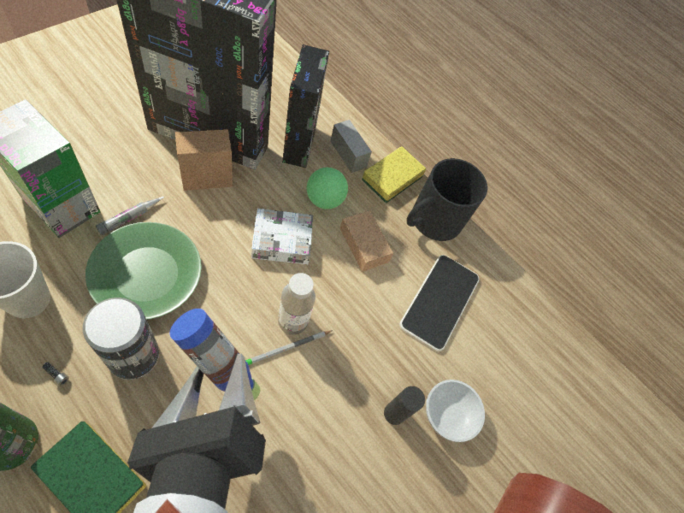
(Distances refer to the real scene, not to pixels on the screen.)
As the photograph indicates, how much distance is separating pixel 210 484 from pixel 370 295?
0.403 m

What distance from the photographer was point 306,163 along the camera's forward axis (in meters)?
0.866

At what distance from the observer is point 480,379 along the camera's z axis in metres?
0.746

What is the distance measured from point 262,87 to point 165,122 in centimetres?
20.5

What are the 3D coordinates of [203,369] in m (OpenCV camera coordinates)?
(-0.149, 0.122, 0.548)

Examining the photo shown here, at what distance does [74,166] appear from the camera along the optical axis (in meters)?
0.669

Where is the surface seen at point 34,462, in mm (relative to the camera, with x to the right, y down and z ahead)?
(-349, 235, 581)

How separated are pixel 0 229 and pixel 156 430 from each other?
450 millimetres

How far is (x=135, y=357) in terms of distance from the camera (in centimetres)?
60.4

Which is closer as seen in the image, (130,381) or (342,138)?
(130,381)

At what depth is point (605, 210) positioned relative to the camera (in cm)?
179.9

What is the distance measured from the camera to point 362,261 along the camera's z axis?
0.784m

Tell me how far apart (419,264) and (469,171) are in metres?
0.169

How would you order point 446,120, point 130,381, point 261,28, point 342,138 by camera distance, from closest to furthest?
point 261,28 < point 130,381 < point 342,138 < point 446,120

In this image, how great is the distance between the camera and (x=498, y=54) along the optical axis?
2.115 metres

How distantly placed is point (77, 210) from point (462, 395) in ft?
1.990

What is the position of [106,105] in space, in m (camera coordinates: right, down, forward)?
(-0.401, -0.257, 0.870)

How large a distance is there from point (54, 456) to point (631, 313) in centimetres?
161.0

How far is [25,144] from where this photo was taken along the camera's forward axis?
0.624 metres

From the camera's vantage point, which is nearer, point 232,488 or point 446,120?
point 232,488

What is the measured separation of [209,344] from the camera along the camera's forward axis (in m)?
0.530

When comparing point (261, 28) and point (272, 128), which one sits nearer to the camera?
point (261, 28)

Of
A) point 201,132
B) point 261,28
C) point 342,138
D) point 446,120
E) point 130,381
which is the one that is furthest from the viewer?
point 446,120
